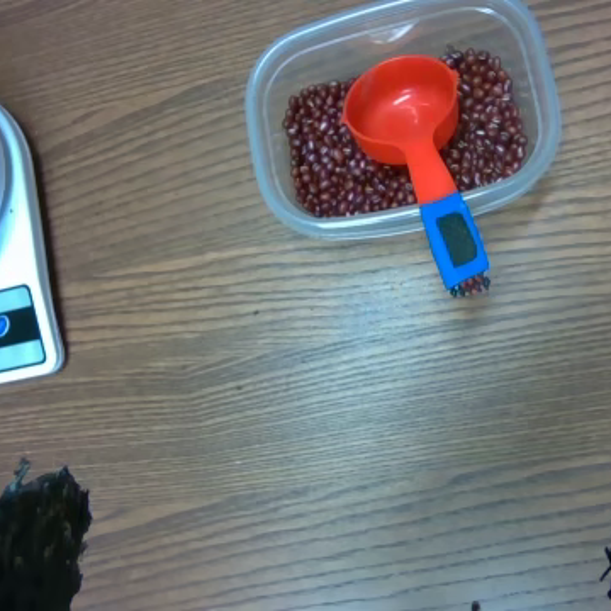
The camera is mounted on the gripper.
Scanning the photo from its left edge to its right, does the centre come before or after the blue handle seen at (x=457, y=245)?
before

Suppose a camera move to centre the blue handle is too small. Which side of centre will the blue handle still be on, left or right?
right

